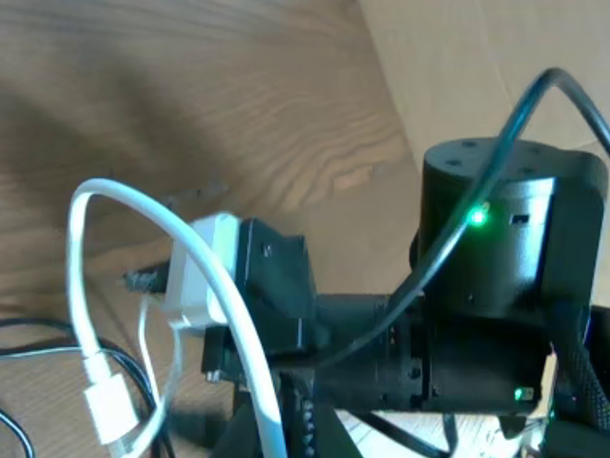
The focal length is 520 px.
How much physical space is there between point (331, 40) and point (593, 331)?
2.005 feet

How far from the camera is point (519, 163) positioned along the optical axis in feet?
0.68

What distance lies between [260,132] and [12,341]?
336mm

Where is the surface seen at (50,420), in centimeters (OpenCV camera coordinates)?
(-16.0, 12.0, 31.6)

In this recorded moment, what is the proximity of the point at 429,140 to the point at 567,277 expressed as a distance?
695 millimetres

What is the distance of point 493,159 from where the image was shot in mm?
198

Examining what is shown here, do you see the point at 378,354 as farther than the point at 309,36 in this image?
No

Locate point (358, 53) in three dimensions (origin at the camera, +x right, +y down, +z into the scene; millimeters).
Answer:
(82, -268, 813)

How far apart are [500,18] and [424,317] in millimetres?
668

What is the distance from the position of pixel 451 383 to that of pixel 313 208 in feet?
1.29

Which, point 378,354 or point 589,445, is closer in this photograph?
point 589,445

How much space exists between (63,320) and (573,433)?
0.30 metres

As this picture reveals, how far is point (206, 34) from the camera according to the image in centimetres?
53.4

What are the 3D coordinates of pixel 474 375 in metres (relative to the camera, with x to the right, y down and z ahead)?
(0.074, 0.064, 0.229)

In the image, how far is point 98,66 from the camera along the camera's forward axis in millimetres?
416

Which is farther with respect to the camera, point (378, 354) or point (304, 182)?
point (304, 182)

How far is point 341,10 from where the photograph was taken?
2.641 ft

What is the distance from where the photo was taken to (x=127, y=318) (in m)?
0.38

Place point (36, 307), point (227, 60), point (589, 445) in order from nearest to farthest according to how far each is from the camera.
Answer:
point (589, 445) < point (36, 307) < point (227, 60)

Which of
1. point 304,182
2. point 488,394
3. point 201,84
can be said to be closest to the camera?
point 488,394

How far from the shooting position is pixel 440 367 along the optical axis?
231mm

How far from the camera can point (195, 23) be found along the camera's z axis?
0.52 m

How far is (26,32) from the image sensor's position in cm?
37.3
